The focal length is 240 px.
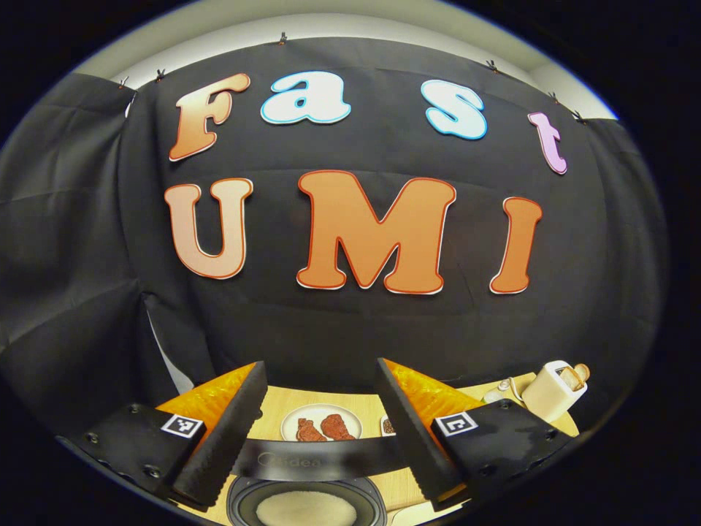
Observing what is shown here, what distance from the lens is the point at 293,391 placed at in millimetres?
621

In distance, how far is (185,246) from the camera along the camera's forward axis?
1.833 feet

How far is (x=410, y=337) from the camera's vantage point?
58.7 cm

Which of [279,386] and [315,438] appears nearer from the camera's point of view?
[315,438]

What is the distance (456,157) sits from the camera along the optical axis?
497mm

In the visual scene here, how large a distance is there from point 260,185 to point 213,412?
564mm

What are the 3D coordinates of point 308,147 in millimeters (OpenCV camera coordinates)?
(-94, -323, 504)

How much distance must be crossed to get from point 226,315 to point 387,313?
1.501 ft

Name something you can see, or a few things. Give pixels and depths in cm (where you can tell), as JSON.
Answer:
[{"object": "black rice cooker", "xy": [305, 486]}, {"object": "plate", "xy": [317, 416], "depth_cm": 48.9}]

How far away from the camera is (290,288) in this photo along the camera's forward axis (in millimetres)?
575

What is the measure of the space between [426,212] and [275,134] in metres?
0.439

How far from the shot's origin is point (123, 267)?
517 millimetres

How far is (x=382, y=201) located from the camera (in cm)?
52.8

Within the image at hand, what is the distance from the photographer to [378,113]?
0.483 m

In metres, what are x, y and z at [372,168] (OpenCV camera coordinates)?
(0.058, -0.254, 0.514)

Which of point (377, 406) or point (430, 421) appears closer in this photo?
point (430, 421)

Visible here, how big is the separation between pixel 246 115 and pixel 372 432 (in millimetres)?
1019

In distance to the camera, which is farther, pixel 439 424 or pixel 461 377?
pixel 461 377
